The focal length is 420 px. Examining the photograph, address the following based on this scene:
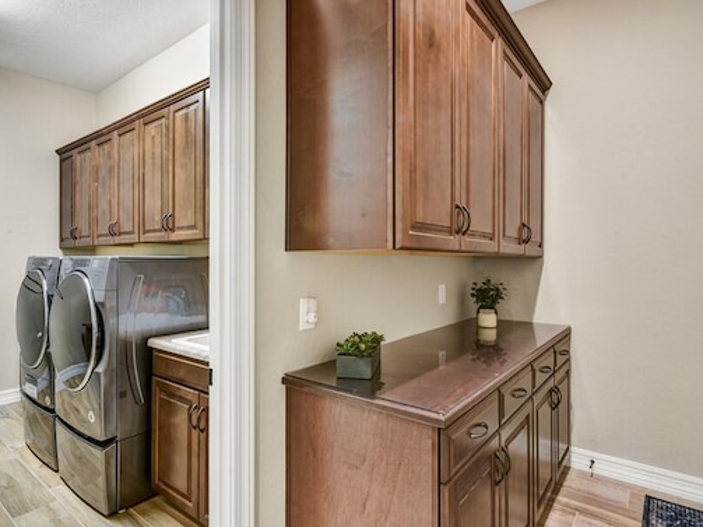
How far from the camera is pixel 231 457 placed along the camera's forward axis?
135 cm

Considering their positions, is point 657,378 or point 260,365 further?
point 657,378

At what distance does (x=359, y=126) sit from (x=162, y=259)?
4.76ft

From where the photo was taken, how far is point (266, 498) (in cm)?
144

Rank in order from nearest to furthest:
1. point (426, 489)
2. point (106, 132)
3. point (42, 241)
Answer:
1. point (426, 489)
2. point (106, 132)
3. point (42, 241)

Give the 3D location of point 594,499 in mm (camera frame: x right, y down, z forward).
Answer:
(1288, 1249, 2183)

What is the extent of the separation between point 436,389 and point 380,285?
2.39ft

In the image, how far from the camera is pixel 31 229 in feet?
12.9

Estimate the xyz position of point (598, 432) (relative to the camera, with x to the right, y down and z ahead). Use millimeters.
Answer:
(1486, 1014, 2479)

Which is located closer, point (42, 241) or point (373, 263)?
point (373, 263)

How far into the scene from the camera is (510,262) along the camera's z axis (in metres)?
2.82

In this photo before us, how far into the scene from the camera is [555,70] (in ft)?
8.58

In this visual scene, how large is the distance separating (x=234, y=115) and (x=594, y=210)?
215cm

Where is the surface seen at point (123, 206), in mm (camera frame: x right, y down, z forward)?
(-1670, -421, 3144)

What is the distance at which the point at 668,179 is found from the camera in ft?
7.40

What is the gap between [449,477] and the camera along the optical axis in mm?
1135

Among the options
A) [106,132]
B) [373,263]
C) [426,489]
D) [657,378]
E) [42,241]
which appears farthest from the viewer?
[42,241]

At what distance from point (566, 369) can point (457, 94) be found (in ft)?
5.86

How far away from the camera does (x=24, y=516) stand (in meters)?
2.14

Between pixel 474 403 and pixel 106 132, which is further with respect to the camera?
pixel 106 132

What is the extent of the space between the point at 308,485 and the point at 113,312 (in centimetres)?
130

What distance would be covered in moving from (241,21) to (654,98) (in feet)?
7.36

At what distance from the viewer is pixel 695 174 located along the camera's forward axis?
2.18 meters
